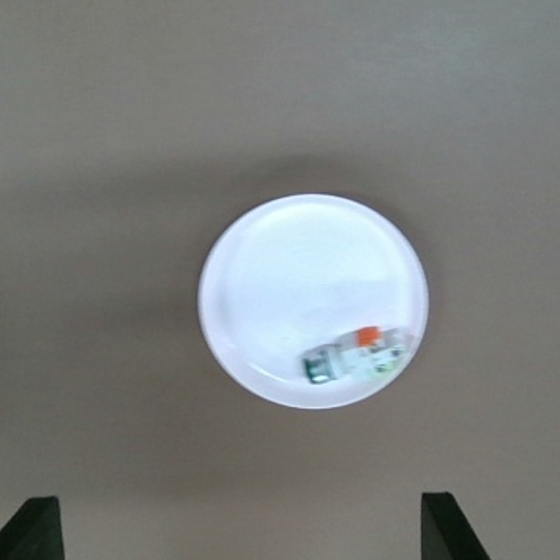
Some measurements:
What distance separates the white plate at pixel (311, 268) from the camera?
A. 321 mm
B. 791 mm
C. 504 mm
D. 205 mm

C. 504 mm

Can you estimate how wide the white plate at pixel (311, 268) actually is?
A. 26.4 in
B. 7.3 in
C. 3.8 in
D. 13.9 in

B. 7.3 in

